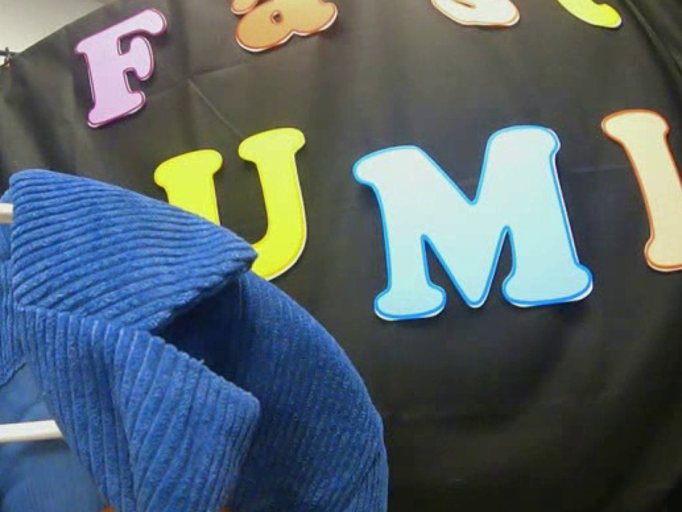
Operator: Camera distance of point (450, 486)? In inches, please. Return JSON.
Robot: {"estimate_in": 24.2}
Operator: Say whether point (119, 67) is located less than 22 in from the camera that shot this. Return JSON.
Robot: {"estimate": false}
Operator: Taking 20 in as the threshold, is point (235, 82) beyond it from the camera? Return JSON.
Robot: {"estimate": true}
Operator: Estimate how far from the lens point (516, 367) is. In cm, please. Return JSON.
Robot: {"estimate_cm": 62.9}
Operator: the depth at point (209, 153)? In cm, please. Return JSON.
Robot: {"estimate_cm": 79.1}
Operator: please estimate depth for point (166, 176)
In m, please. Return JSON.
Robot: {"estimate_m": 0.804}
